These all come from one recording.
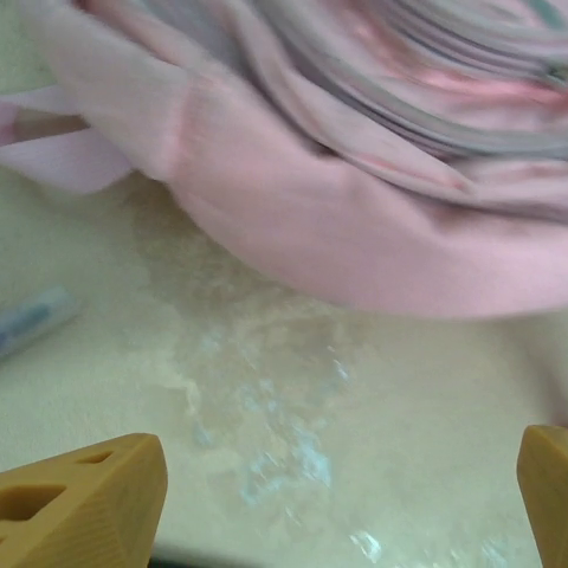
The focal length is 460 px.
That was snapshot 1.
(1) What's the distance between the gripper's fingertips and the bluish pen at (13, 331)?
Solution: Approximately 14.9 cm
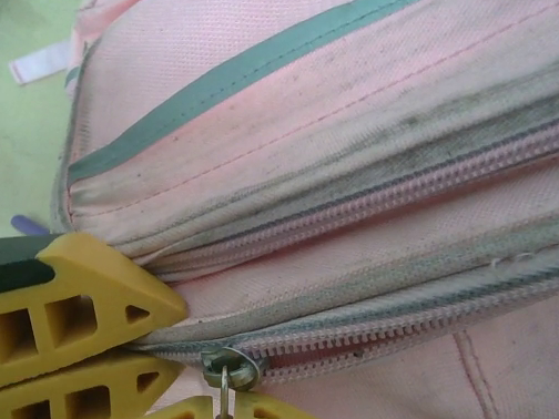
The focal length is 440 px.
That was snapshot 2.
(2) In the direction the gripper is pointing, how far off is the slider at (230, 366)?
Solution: Approximately 0.7 cm
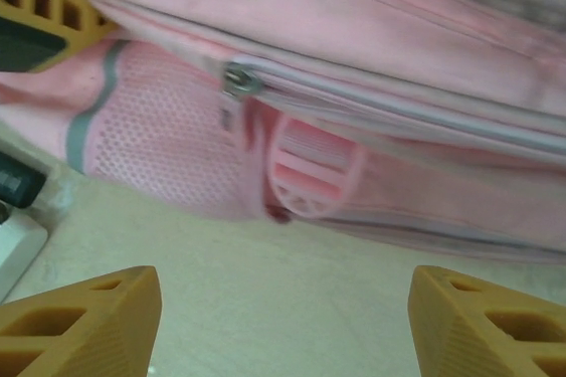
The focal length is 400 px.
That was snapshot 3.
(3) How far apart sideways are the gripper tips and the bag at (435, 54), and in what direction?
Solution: 4.1 cm right
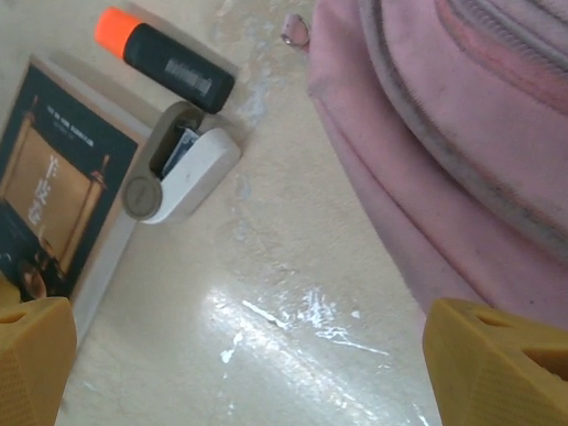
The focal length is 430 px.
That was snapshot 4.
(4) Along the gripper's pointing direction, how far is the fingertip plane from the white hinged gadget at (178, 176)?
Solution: Approximately 12.7 cm
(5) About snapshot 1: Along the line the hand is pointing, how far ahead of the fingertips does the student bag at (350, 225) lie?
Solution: Approximately 6.6 cm
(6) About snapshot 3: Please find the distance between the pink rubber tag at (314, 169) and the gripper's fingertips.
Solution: Approximately 5.4 cm
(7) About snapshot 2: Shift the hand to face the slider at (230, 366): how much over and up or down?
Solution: 0.1 cm right and 0.8 cm up
